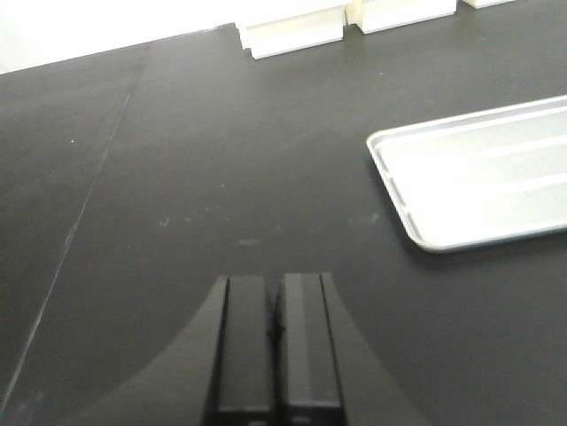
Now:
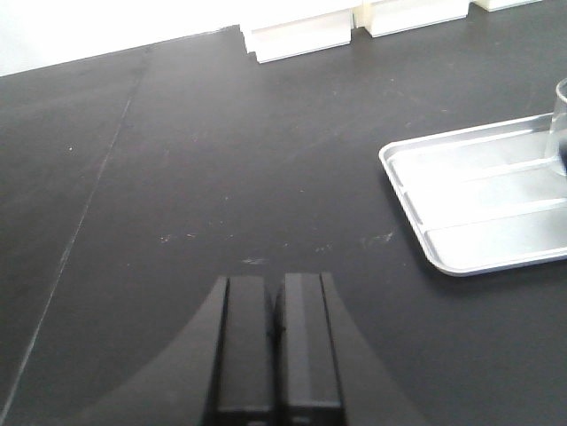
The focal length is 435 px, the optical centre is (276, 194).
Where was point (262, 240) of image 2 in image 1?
[256, 223]
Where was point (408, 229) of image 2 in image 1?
[392, 210]
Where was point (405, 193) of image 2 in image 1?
[390, 178]
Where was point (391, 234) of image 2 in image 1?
[376, 215]
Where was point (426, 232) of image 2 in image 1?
[409, 214]
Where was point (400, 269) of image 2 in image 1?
[384, 246]
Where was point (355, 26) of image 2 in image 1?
[347, 22]
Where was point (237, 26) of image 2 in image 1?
[233, 24]
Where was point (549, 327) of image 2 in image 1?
[520, 294]
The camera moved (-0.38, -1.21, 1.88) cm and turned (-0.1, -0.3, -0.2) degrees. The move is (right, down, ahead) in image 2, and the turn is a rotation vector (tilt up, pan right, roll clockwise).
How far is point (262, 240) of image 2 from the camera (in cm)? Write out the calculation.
In image 1: (256, 223)
Lens distortion: small
Without the rotation = (256, 223) rotated by (0.1, 0.3, 0.2) degrees = (258, 222)
Parallax in y = 222 - 240 = -18 px
Pixels from centre = 222 - 194 = 28 px
Depth = (focal length * move down - pixels from centre * move ahead) / parallax = (435 * (-1.21) - 28 * 1.88) / (-18) = (-526.35 - 52.64) / (-18) = -578.99 / (-18) = 32.2 cm
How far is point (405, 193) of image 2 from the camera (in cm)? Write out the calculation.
In image 1: (390, 178)
Lens distortion: small
Without the rotation = (390, 178) rotated by (0.1, 0.3, 0.2) degrees = (393, 178)
Parallax in y = 178 - 193 = -15 px
Pixels from centre = 178 - 194 = -16 px
Depth = (focal length * move down - pixels from centre * move ahead) / parallax = (435 * (-1.21) - (-16) * 1.88) / (-15) = (-526.35 - (-30.08)) / (-15) = -496.27 / (-15) = 33.1 cm
